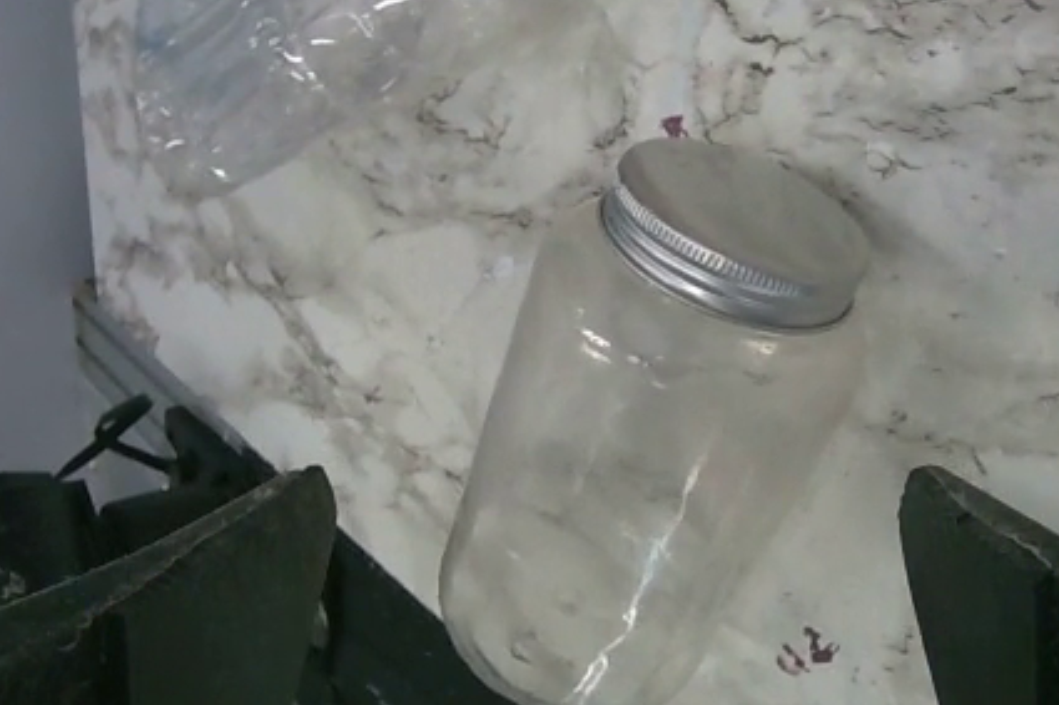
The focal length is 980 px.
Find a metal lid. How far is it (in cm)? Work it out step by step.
Pixel: (711, 220)
Endpoints: (617, 179), (856, 287)
Size in pixels = sqrt((856 - 617)^2 + (287 - 179)^2) = 262 px
Actual size ≈ 5.0 cm
Distance from the camera = focal length * actual size / size in pixels = 980 * 5.0 / 262 = 18.7 cm
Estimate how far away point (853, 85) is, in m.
0.210
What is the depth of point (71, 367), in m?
0.704
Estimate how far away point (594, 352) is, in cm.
18.4
